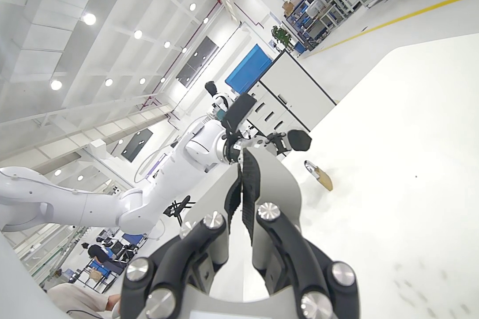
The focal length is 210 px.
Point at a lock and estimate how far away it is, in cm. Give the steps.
Location: (320, 173)
Edges: (305, 161), (332, 188)
Size in pixels = √((332 − 305)² + (188 − 161)²) = 38 px
Actual size ≈ 6.7 cm
Distance from the camera = focal length × actual size / size in pixels = 210 × 6.7 / 38 = 37.0 cm
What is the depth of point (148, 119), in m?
5.936
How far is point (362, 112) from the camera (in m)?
0.453
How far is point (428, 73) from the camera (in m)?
0.348
